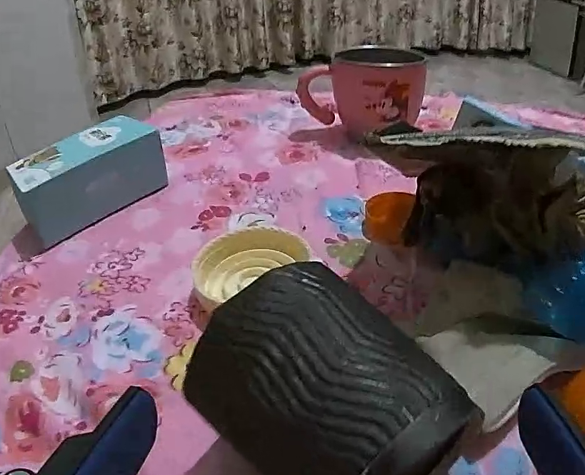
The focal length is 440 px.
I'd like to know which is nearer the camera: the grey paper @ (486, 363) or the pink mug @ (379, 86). The grey paper, by the look of it.
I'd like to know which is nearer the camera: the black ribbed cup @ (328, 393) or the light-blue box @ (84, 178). The black ribbed cup, by the look of it.
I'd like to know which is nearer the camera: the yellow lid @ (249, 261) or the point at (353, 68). The yellow lid @ (249, 261), by the look of it.
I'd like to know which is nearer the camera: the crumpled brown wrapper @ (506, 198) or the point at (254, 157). The crumpled brown wrapper @ (506, 198), by the look of it.
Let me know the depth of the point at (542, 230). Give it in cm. 16.1 cm.
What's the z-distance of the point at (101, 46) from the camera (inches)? The point at (101, 46) sits about 73.6 in away.
